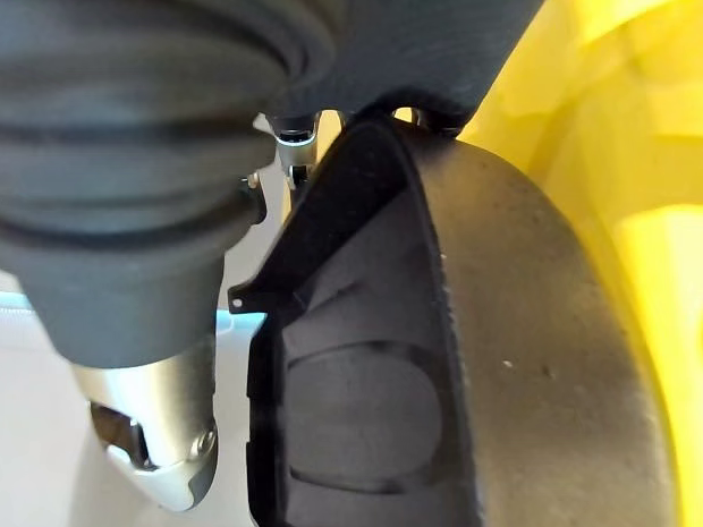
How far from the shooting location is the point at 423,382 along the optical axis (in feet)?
0.465

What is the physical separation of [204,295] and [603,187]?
0.106 meters

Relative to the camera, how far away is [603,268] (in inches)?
3.97

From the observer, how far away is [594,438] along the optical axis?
0.176ft

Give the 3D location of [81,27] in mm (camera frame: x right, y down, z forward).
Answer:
(-27, -23, 36)

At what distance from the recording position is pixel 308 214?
154 mm

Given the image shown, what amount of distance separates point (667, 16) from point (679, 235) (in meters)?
0.054

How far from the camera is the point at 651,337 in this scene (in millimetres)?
88

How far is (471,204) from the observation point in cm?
7.0

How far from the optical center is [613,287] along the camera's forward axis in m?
0.098

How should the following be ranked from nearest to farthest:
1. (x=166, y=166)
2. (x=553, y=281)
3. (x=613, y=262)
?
(x=166, y=166), (x=553, y=281), (x=613, y=262)

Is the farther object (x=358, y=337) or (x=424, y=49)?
(x=358, y=337)

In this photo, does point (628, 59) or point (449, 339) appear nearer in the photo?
point (449, 339)

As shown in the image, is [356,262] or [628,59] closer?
[628,59]

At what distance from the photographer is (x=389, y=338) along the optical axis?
0.161 meters

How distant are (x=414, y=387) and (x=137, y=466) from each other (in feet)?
0.325

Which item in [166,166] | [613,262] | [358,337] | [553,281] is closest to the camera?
[166,166]

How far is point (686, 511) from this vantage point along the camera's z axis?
7.7 centimetres

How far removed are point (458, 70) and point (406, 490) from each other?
149 mm

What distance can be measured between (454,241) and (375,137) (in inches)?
2.03

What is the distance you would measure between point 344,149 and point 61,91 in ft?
0.266

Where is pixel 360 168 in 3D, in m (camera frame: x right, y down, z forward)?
(0.003, -0.032, 0.123)

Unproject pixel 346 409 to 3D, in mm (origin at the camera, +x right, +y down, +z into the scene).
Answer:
(-3, 77, 183)
